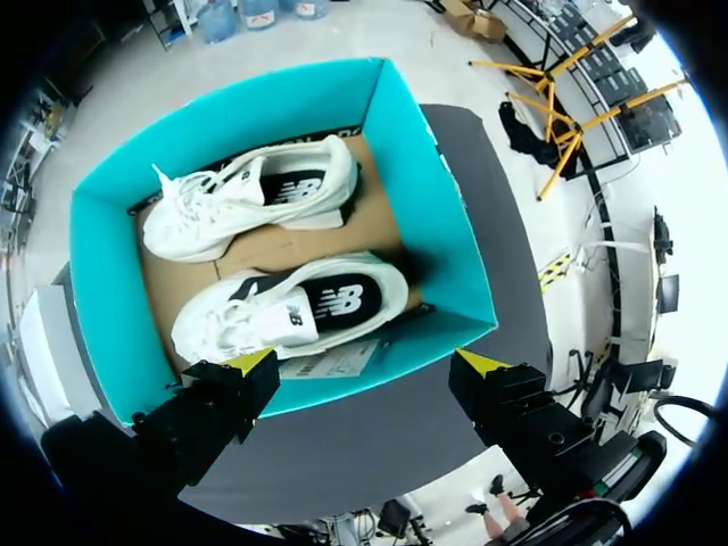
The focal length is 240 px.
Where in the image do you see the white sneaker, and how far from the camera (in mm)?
(289, 308), 216 mm

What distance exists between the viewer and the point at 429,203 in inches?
8.89

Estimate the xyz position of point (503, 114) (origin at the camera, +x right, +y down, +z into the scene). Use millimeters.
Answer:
(1027, -1153, 1315)

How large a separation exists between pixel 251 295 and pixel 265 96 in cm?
20.0

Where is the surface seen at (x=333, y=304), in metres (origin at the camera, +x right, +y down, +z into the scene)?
(-0.035, 0.039, 0.258)

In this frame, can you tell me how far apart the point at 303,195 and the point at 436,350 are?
21.1 cm

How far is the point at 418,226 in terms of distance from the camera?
0.27m

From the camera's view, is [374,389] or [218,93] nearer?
[218,93]

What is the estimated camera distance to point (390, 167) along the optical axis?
0.28m

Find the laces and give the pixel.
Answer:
(222, 325)

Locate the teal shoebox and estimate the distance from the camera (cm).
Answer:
(441,222), 21.6 cm

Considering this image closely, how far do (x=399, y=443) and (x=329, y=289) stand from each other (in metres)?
0.29

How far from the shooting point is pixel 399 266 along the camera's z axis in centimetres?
32.3

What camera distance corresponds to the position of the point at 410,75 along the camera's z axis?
1215mm

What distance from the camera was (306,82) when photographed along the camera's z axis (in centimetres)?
18.1

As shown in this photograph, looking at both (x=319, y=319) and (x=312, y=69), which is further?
(x=319, y=319)

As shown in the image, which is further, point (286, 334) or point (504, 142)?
point (504, 142)

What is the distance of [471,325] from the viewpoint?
0.20 meters

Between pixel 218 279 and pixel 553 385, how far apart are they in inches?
88.99

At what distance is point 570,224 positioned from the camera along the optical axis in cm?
143.4
